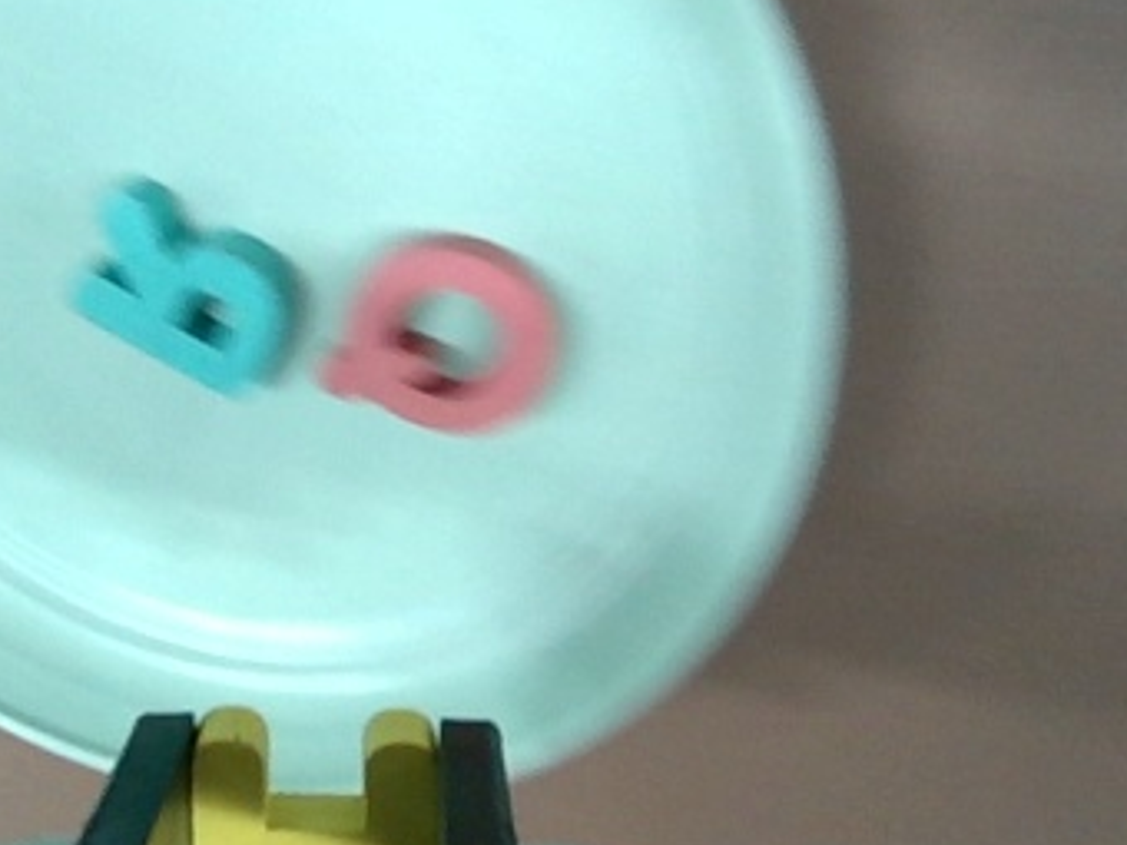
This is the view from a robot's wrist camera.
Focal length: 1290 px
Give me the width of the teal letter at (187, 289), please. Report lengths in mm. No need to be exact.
33
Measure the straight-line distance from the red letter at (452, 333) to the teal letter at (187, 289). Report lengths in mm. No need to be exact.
43
